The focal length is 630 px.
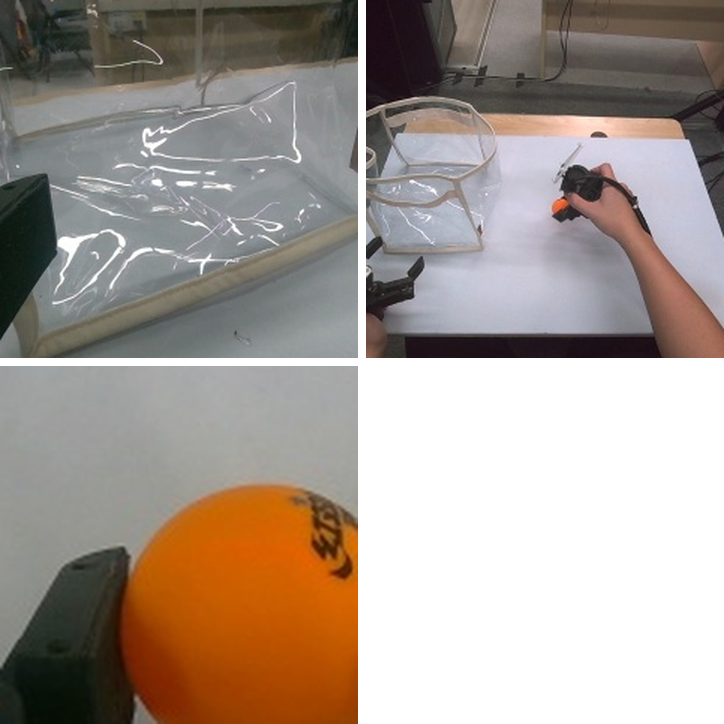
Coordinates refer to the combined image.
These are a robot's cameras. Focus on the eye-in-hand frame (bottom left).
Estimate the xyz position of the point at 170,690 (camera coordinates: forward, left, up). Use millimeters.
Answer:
(88, 1, -21)

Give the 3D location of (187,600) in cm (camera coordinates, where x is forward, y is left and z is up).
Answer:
(8.6, -0.1, -0.8)

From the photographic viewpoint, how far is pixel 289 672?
8.2cm

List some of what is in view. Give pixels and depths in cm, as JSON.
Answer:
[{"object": "orange ping-pong ball", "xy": [263, 623], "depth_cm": 8.3}]

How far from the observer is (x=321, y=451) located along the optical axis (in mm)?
149

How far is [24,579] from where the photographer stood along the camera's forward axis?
153 mm

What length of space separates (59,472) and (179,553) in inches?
2.98

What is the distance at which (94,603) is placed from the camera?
0.09 meters

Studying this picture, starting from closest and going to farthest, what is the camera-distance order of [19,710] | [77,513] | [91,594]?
[19,710] → [91,594] → [77,513]

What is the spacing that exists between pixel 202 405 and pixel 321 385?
0.03m

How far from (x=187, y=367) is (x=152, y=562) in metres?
0.08

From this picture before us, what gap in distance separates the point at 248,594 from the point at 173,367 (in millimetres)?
89

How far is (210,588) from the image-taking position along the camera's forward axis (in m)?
0.09

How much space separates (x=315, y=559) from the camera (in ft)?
0.28

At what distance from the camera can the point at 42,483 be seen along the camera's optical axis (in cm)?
15.7

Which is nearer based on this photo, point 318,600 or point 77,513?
point 318,600

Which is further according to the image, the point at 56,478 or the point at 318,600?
the point at 56,478

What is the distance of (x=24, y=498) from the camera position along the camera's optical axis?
0.16m
